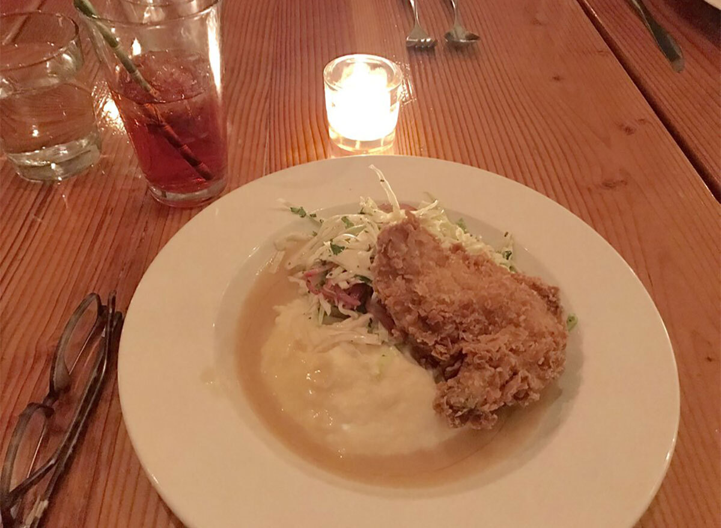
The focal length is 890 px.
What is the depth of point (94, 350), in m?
0.466
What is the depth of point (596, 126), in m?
0.631
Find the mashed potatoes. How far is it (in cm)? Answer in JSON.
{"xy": [349, 389], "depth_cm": 47.0}
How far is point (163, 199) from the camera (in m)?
0.553
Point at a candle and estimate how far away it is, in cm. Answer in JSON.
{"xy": [362, 101], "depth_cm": 58.9}
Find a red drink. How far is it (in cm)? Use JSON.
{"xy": [184, 120], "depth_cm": 52.4}
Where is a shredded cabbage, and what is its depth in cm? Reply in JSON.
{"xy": [357, 248], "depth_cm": 52.8}
